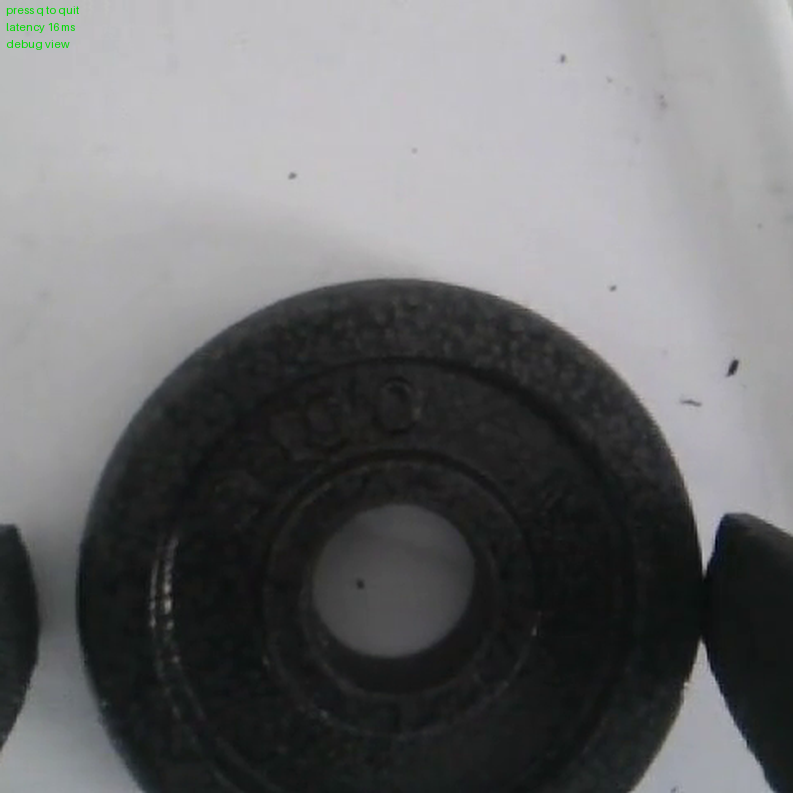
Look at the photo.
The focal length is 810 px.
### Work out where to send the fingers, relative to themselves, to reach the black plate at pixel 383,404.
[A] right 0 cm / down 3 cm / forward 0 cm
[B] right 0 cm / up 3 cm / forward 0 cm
[B]

